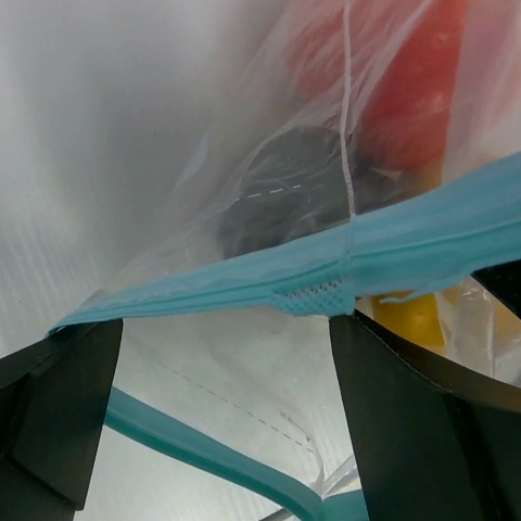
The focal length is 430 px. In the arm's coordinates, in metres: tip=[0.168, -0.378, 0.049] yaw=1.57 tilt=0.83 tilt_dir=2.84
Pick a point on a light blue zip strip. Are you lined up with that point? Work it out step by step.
Light blue zip strip: pixel (498, 216)
Where the gripper would land if lowered straight down: (198, 298)
Gap right in the picture ≈ 0.019 m
Gap up in the picture ≈ 0.033 m
Picture right, in the arm's axes = (cos(yaw), sin(yaw)) = (cos(1.57), sin(1.57)) = (0.001, 1.000)
Picture up, in the arm's axes = (-sin(yaw), cos(yaw)) = (-1.000, 0.001)
Move = gap right × picture right + gap up × picture up = 0.019 × (0.001, 1.000) + 0.033 × (-1.000, 0.001) = (-0.033, 0.019) m
New position = tip + move = (0.168, -0.378) + (-0.033, 0.019) = (0.135, -0.359) m
Length of the move = √((-0.033)² + 0.019²) = 0.038 m
Lined up (within 0.02 m)? 0.038 ≥ 0.02, so no
